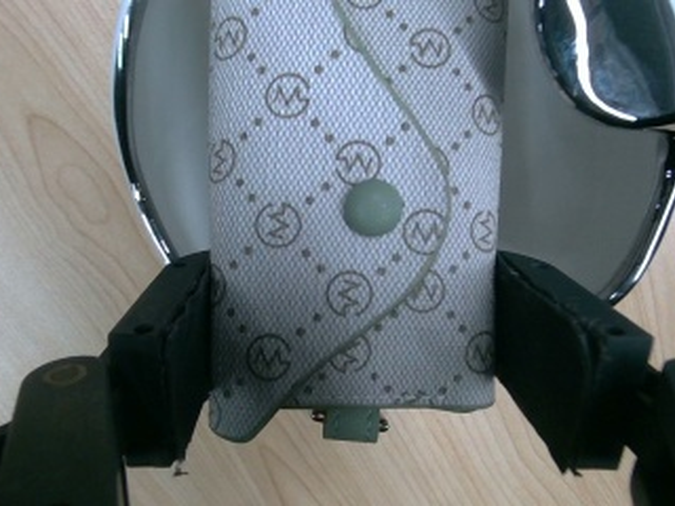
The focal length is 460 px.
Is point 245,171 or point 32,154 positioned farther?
point 32,154

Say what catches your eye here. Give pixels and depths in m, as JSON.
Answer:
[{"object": "grey monogram key pouch", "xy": [353, 190], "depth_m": 0.083}]

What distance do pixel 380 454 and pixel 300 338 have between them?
0.538ft

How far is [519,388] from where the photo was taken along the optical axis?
0.084 meters

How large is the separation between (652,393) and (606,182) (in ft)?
0.200

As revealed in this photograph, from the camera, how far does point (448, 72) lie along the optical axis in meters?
0.083

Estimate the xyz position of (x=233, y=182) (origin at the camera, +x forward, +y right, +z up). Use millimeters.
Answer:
(83, -19, 13)

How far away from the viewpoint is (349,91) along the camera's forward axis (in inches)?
3.22

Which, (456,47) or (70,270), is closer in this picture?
(456,47)

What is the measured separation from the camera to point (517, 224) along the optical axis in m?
0.135

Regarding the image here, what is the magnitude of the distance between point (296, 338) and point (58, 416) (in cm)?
4.1

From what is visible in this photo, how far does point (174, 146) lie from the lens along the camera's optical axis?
11.8 centimetres

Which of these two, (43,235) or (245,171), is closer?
(245,171)

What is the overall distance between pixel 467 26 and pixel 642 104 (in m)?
0.033

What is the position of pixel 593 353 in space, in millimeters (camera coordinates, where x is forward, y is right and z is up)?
(67, 36, -14)

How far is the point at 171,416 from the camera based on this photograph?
0.219 feet

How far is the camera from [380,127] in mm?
83

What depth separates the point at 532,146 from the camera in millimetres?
127
